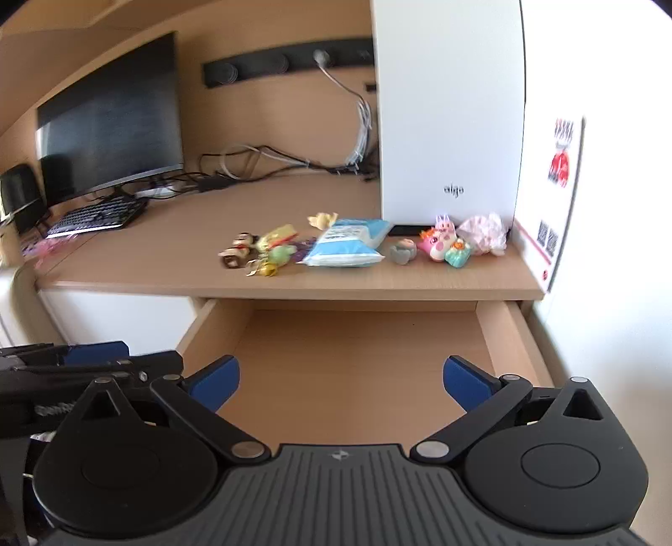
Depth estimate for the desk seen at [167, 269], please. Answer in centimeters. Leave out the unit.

40.7

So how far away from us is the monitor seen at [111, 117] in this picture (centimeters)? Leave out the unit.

58.9

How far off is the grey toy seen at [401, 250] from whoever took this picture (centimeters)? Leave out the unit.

37.4

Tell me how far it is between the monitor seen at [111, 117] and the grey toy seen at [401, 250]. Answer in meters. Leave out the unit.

0.850

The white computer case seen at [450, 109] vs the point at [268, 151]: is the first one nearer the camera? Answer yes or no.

Yes

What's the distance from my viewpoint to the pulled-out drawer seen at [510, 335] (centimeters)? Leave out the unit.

31.6

